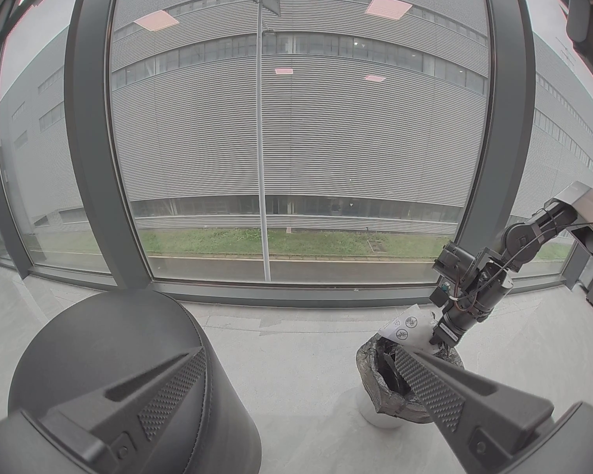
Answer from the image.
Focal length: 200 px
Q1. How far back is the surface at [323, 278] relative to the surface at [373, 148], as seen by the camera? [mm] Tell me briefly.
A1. Roughly 230 millimeters farther from the camera.

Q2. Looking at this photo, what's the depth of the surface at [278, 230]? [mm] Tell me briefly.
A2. 755 millimeters, roughly.

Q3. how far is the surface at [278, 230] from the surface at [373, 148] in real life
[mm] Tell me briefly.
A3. Roughly 439 millimeters.

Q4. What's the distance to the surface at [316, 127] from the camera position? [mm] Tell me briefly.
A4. Maybe 595 millimeters.

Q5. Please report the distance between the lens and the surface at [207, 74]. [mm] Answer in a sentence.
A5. The surface at [207, 74] sits about 515 millimeters away.

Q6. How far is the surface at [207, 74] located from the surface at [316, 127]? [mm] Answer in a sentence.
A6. It's about 392 millimeters.

